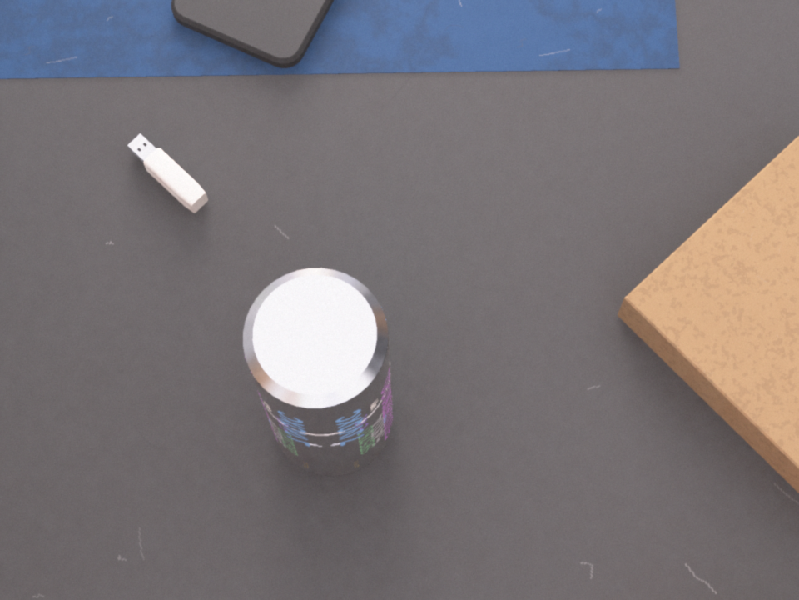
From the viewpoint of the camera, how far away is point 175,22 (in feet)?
2.54

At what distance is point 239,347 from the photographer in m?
0.72

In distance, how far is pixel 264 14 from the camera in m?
0.76

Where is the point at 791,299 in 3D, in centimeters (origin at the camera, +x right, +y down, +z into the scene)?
(16.9, 0.0, 70.1)

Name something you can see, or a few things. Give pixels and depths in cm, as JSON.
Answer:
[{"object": "plug", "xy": [169, 174], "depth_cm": 73.7}]

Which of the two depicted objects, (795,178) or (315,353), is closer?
(315,353)

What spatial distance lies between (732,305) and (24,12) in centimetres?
35.9

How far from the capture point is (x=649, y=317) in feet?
2.29

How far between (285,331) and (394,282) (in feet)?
0.50

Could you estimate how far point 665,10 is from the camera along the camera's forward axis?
772mm

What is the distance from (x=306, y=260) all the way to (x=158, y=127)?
0.316ft

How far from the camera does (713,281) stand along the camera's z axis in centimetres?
70.4

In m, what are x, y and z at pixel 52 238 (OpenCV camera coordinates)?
(-0.158, -0.028, 0.742)

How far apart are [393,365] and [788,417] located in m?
0.17

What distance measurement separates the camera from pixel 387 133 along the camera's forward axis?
2.478 ft

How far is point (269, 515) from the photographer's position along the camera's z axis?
0.70 meters

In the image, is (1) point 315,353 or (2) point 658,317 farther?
(2) point 658,317
